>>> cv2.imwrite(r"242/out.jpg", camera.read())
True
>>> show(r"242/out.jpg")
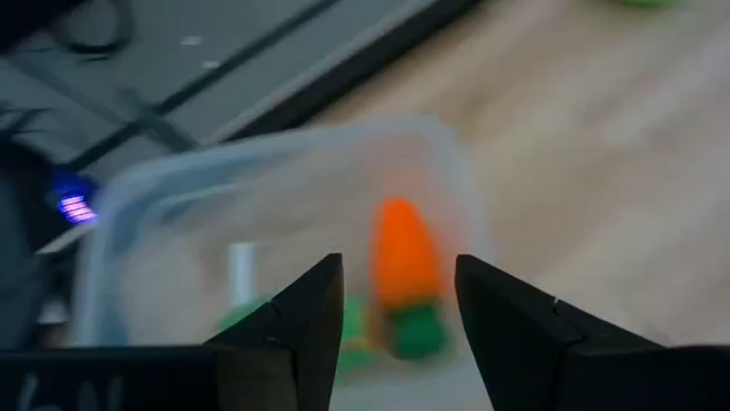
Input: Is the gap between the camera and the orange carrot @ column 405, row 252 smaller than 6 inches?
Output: no
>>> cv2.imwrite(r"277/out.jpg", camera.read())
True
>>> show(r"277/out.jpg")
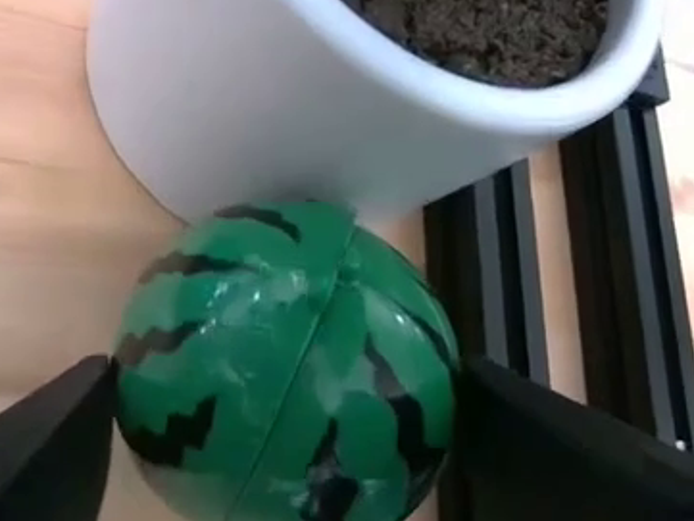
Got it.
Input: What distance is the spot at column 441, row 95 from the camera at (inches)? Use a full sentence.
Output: The estimated depth of the spot at column 441, row 95 from the camera is 4 inches.
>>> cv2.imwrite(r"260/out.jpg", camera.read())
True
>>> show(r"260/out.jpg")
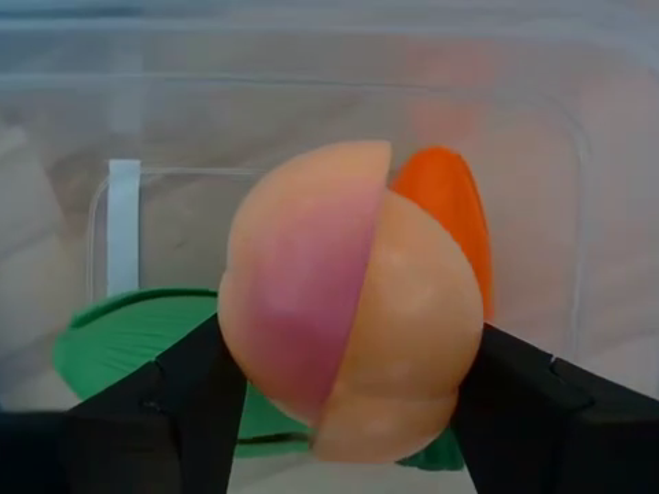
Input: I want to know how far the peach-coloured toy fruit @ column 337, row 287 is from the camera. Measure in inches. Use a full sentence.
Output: The peach-coloured toy fruit @ column 337, row 287 sits 3 inches from the camera.
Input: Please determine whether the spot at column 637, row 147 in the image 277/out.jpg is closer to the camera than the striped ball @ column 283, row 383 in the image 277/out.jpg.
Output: no
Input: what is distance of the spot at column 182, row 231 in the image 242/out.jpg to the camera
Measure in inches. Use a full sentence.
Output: The image puts the spot at column 182, row 231 in the image 242/out.jpg at a depth of 10 inches.
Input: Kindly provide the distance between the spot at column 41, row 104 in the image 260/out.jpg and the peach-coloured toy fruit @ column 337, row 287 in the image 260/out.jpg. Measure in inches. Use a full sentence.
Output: The direct distance between the spot at column 41, row 104 in the image 260/out.jpg and the peach-coloured toy fruit @ column 337, row 287 in the image 260/out.jpg works out to 6 inches.
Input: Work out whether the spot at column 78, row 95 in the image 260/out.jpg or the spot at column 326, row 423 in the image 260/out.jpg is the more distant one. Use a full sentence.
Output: Of the pair the spot at column 78, row 95 in the image 260/out.jpg and the spot at column 326, row 423 in the image 260/out.jpg, the one farther out is the spot at column 78, row 95 in the image 260/out.jpg.
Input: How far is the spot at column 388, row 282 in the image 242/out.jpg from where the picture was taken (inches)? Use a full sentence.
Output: Along the camera's viewing axis, the spot at column 388, row 282 in the image 242/out.jpg is 8 inches out.
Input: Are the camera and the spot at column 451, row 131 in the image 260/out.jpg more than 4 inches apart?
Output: yes
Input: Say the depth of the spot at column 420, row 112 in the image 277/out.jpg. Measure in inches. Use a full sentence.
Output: Seen from the camera, the spot at column 420, row 112 in the image 277/out.jpg lies at a depth of 4 inches.
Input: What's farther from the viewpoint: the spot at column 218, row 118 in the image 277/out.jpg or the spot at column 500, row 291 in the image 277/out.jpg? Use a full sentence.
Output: Of the spot at column 218, row 118 in the image 277/out.jpg and the spot at column 500, row 291 in the image 277/out.jpg, the more remote from the camera is the spot at column 500, row 291 in the image 277/out.jpg.
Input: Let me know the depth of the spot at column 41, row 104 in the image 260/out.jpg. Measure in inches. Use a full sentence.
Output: The z-distance from the camera to the spot at column 41, row 104 in the image 260/out.jpg is 6 inches.
